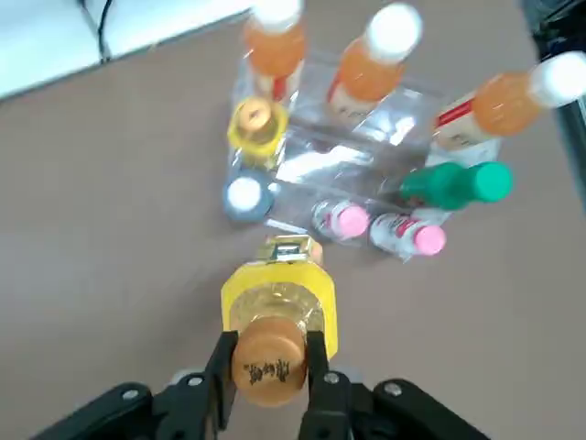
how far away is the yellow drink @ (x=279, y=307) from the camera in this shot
159 millimeters.
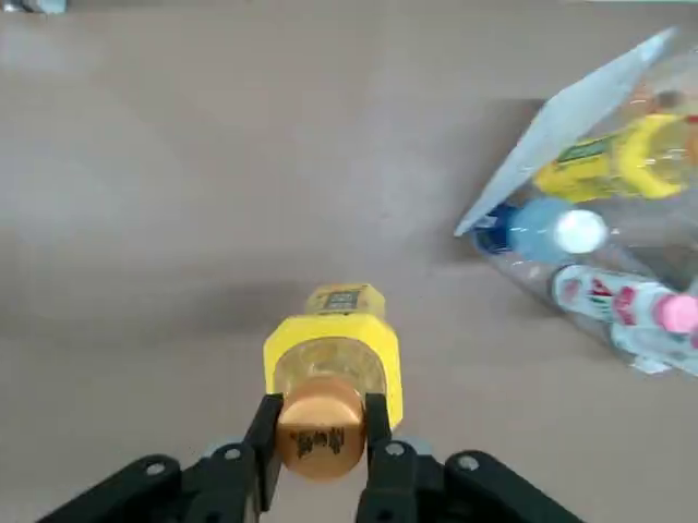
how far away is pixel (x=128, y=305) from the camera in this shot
588 millimeters.
